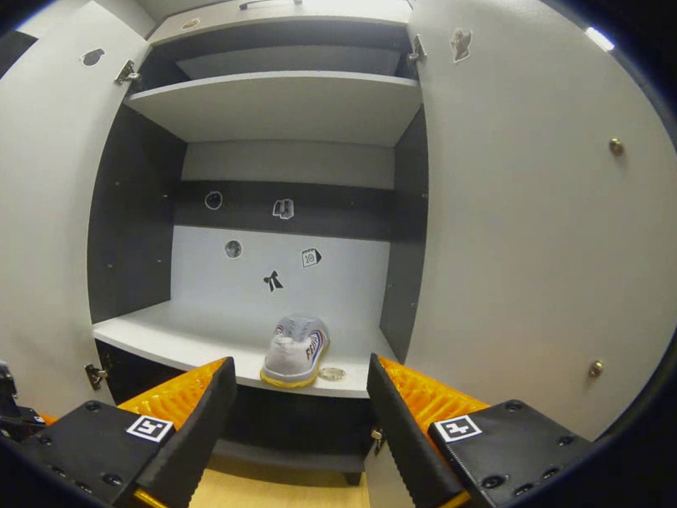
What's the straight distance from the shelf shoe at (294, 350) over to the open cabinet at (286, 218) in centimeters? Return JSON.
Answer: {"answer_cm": 34.3}
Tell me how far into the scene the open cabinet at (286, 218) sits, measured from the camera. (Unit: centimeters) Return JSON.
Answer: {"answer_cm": 54.3}
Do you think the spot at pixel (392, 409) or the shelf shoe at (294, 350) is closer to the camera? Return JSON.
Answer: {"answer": "spot at pixel (392, 409)"}
